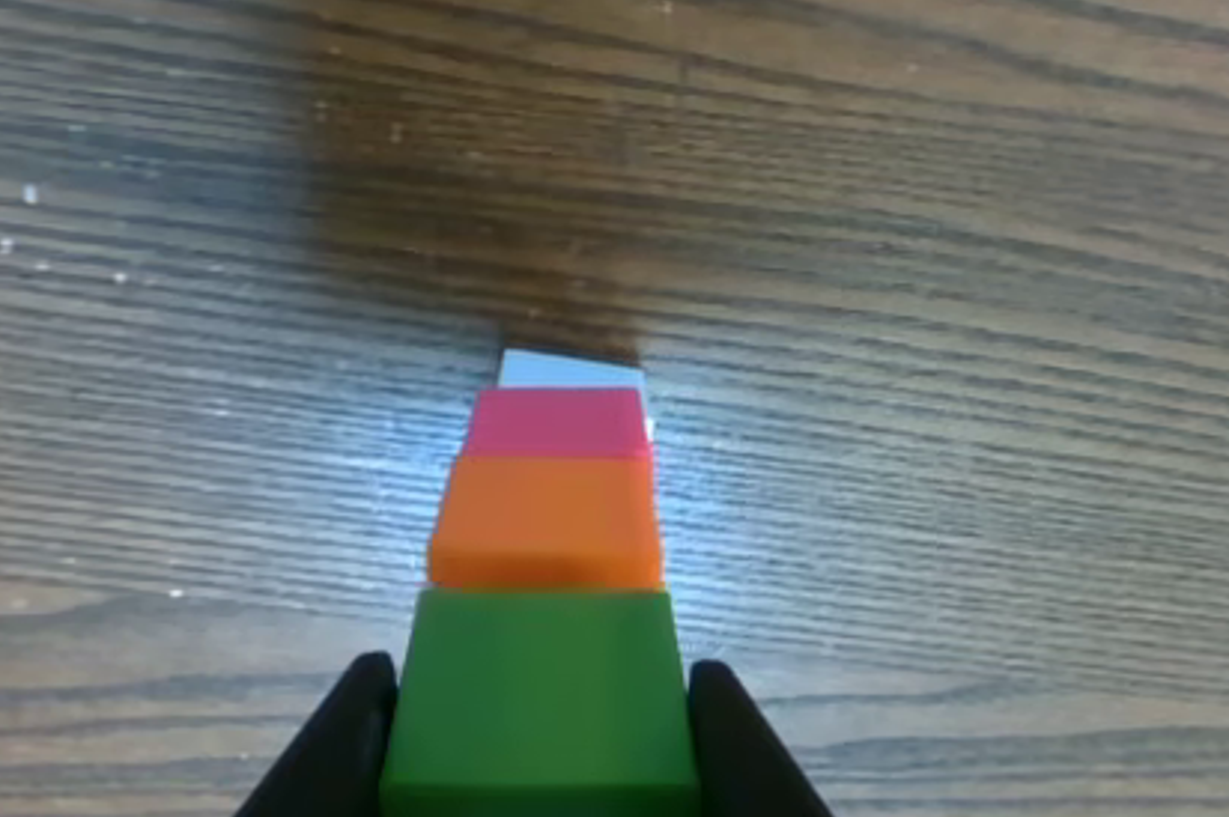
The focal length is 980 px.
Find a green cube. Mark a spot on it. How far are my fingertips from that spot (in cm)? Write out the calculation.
Where the fingertips would meet: pixel (556, 712), depth ≈ 9.9 cm
Green cube: pixel (541, 764), depth ≈ 7.7 cm
Forward = object depth − fingertip depth = 7.7 − 9.9 = -2.2 cm
Right of the fingertips ≈ -0.1 cm
Down from the fingertips ≈ -0.3 cm
Straight-line distance = √(forward² + right² + down²) = √((-2.2)² + (-0.1)² + (-0.3)²) = 2.2 cm
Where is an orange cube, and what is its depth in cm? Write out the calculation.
Pixel: (547, 520)
Edges: (439, 523), (654, 523)
Apparent span = 654 − 439 = 215 px
Real span ≈ 2.4 cm
Depth = focal length × real span ÷ apparent span = 980 × 2.4 ÷ 215 = 10.9 cm
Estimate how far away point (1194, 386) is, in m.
0.181
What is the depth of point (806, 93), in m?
0.164
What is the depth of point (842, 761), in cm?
21.1
